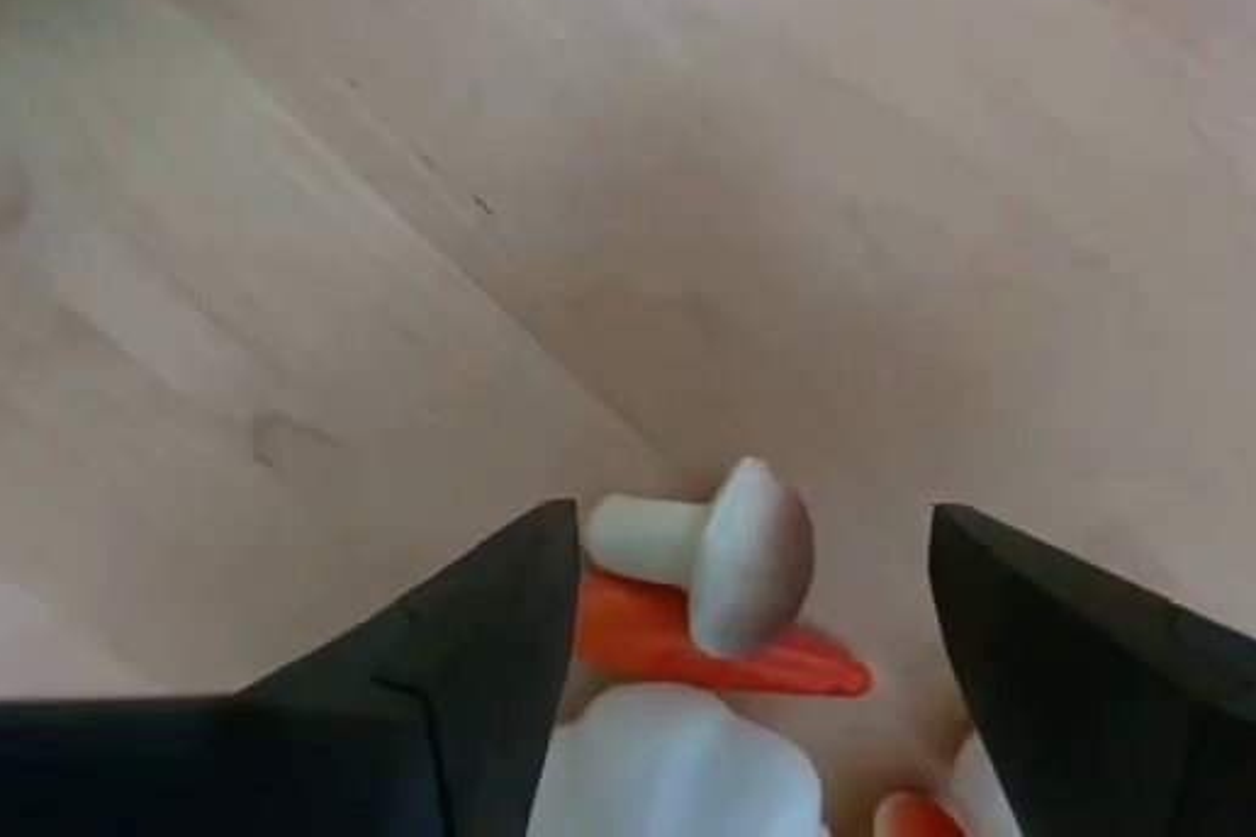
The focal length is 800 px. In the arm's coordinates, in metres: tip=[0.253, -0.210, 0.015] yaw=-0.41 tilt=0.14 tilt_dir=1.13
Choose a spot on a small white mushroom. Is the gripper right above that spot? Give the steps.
Small white mushroom: at (719, 553)
Where the gripper would land: (757, 519)
Gap right in the picture ≈ -0.005 m
Gap up in the picture ≈ -0.006 m
Picture right, in the arm's axes = (cos(yaw), sin(yaw)) = (cos(-0.41), sin(-0.41)) = (0.917, -0.399)
Picture up, in the arm's axes = (-sin(yaw), cos(yaw)) = (0.399, 0.917)
Move = gap right × picture right + gap up × picture up = -0.005 × (0.917, -0.399) + (-0.006) × (0.399, 0.917) = (-0.007, -0.004) m
Goal = tip + move = (0.253, -0.210) + (-0.007, -0.004) = (0.246, -0.214) m
Length of the move = √((-0.007)² + (-0.004)²) = 0.008 m
Lined up (within 0.02 m)? 0.008 < 0.02, so yes
